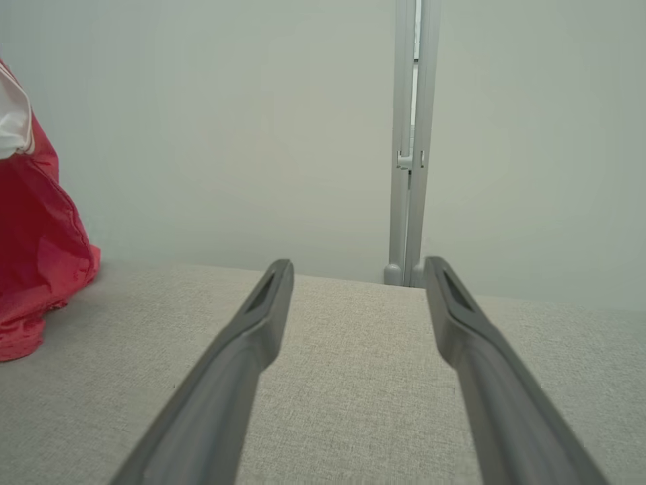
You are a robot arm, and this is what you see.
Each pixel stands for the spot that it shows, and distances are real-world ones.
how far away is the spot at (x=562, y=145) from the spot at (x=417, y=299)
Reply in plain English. Measured point to point, the spot at (x=417, y=299) and the spot at (x=562, y=145) are 34.1 centimeters apart.
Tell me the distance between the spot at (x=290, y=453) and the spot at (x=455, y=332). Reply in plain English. The straight-line distance between the spot at (x=290, y=453) and the spot at (x=455, y=332) is 20.4 centimeters.
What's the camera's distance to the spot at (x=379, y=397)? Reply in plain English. The distance from the camera to the spot at (x=379, y=397) is 26.7 centimeters.
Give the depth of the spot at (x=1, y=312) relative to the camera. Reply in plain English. The spot at (x=1, y=312) is at a depth of 34.8 centimeters.
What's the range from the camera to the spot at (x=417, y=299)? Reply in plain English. The camera sees the spot at (x=417, y=299) at a depth of 40.5 centimeters.
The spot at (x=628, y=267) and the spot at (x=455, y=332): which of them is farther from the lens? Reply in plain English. Measured from the camera, the farther of the spot at (x=628, y=267) and the spot at (x=455, y=332) is the spot at (x=628, y=267).
